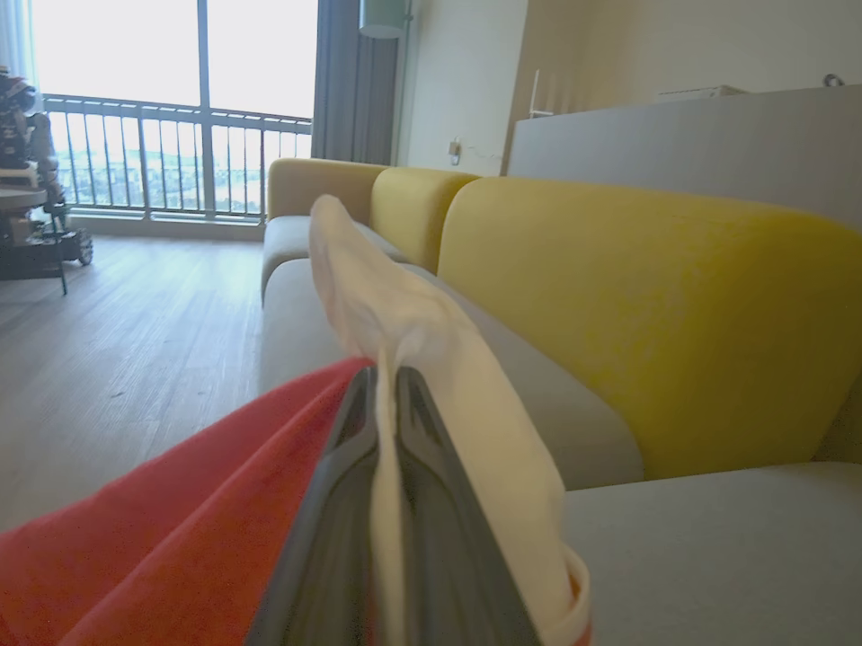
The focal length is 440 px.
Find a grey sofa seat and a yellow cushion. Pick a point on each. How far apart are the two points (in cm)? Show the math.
Grey sofa seat: at (582, 429), depth ≈ 68.2 cm
Yellow cushion: at (697, 299), depth ≈ 63.2 cm
Difference in the image plane ≈ 25.1 cm
Depth difference = 68.2 - 63.2 = 5.0 cm
Total distance = sqrt(difference in the image plane^2 + depth difference^2) = sqrt(25.1^2 + 5.0^2) = 25.6 cm
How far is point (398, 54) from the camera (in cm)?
333.4
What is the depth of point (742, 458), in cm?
65.1
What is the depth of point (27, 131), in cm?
215.3
